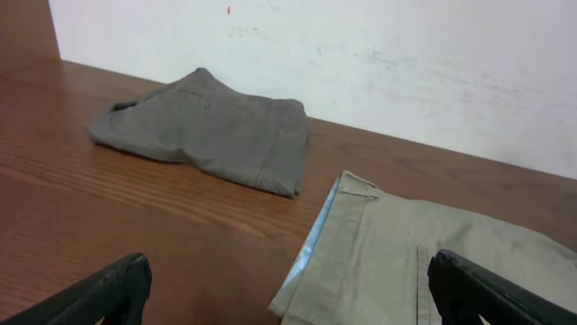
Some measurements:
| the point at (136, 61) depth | 582 millimeters |
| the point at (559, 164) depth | 588 millimeters |
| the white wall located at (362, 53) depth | 521 millimeters |
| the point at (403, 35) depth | 499 millimeters |
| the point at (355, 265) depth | 310 millimeters |
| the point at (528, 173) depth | 586 millimeters |
